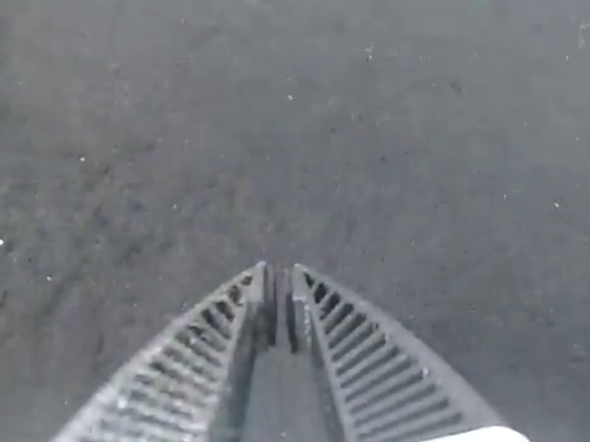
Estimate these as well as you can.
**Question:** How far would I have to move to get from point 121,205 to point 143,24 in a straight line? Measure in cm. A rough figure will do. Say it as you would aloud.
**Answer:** Ten centimetres.

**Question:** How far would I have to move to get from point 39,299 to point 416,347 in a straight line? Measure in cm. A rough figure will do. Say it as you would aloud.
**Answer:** Sixteen centimetres.

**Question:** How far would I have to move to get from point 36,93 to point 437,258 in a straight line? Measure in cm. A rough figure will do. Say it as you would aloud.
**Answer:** Nineteen centimetres.

